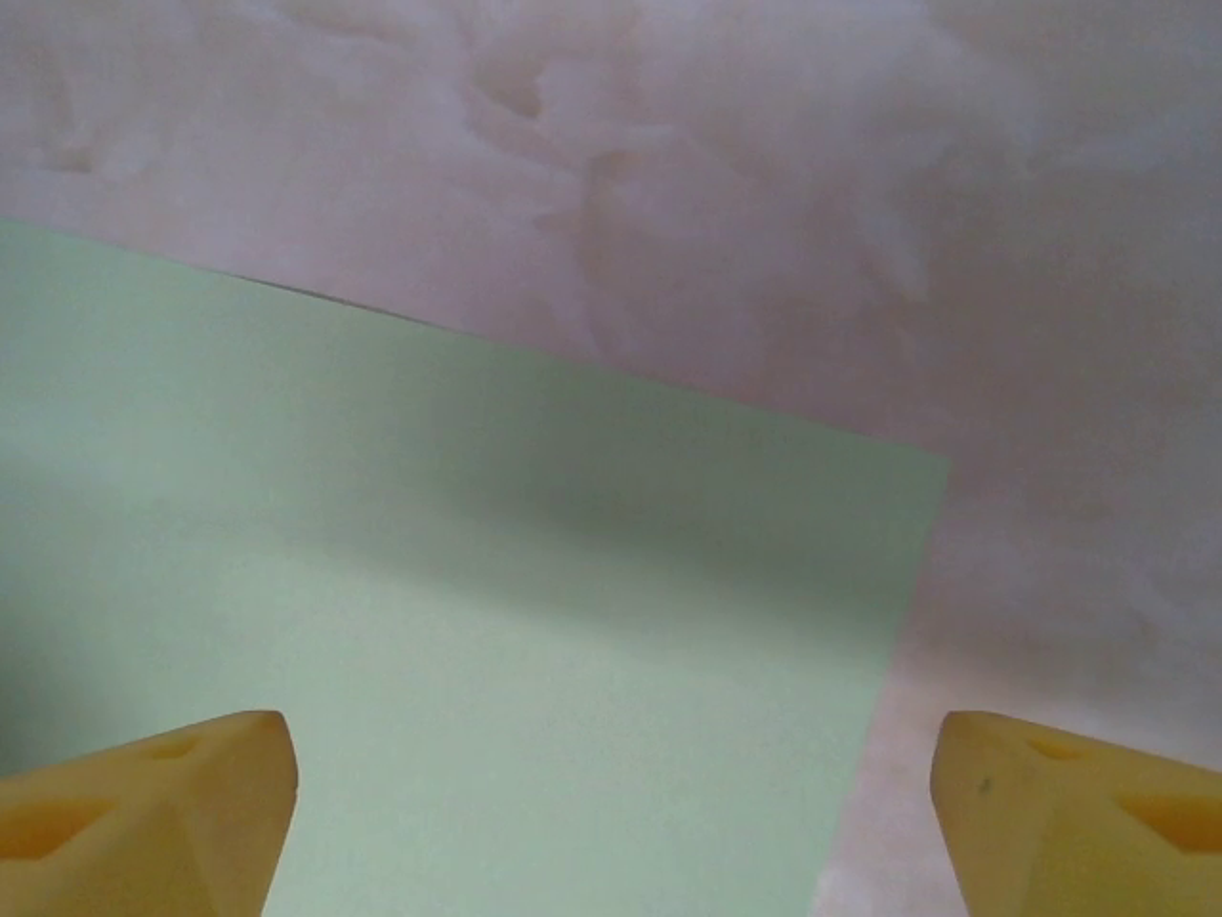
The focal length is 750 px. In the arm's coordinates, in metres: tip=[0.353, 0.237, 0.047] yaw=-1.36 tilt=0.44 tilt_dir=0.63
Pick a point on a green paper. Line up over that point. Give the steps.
Green paper: at (566, 616)
Spot straight below the gripper: (655, 659)
Offset right in the picture ≈ -0.016 m
Offset up in the picture ≈ 0.007 m
Picture right, in the arm's axes = (cos(yaw), sin(yaw)) = (cos(-1.36), sin(-1.36)) = (0.209, -0.978)
Picture up, in the arm's axes = (-sin(yaw), cos(yaw)) = (0.978, 0.209)
Move = offset right × picture right + offset up × picture up = -0.016 × (0.209, -0.978) + 0.007 × (0.978, 0.209) = (0.004, 0.017) m
Target = tip + move = (0.353, 0.237) + (0.004, 0.017) = (0.357, 0.254) m
Length of the move = √(0.004² + 0.017²) = 0.017 m
Already lined up (within 0.02 m)? 0.017 < 0.02, so yes
